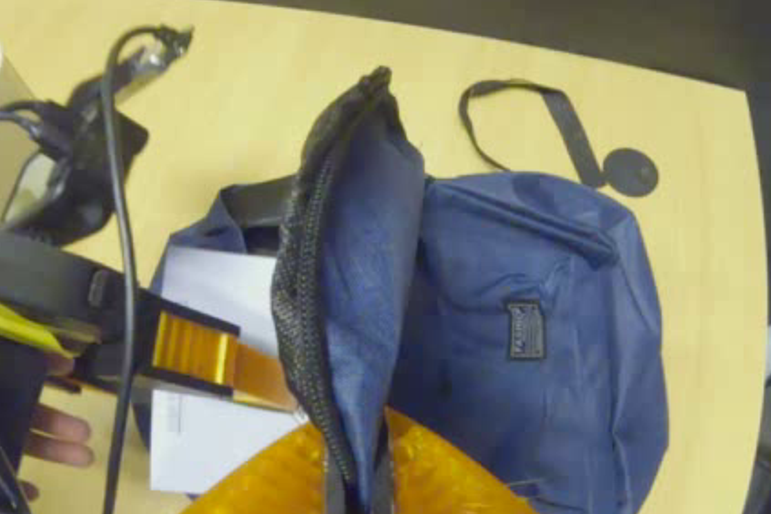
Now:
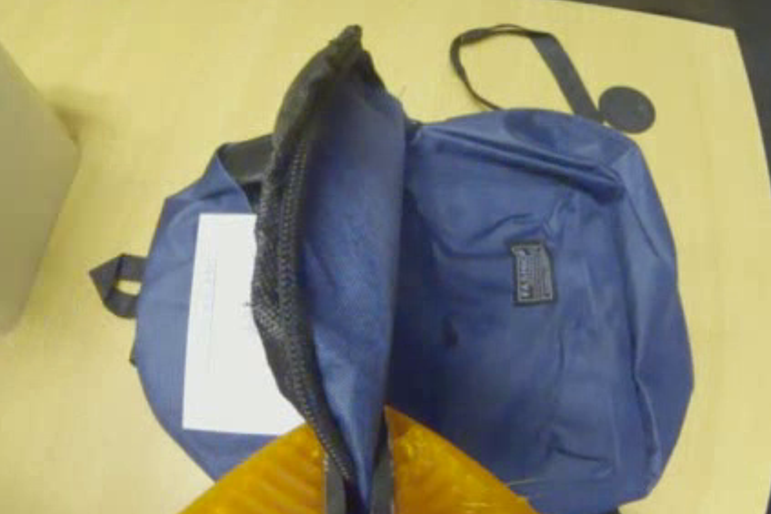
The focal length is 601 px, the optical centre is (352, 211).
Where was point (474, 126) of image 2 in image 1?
[481, 185]
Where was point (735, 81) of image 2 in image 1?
[741, 143]
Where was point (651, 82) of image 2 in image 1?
[657, 144]
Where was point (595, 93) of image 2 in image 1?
[600, 155]
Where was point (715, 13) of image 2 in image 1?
[728, 75]
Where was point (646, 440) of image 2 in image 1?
[618, 493]
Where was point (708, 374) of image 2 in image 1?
[682, 434]
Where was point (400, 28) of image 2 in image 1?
[414, 74]
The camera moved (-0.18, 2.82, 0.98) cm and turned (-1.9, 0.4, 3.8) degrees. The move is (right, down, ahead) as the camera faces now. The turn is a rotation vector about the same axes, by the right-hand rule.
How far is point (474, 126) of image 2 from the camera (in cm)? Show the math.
Same point in image 1: (481, 185)
Lens distortion: too large to triangulate
Estimated depth ≈ 47.0 cm
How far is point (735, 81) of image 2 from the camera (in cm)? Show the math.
Same point in image 1: (741, 143)
Lens distortion: too large to triangulate
Estimated depth ≈ 51.8 cm
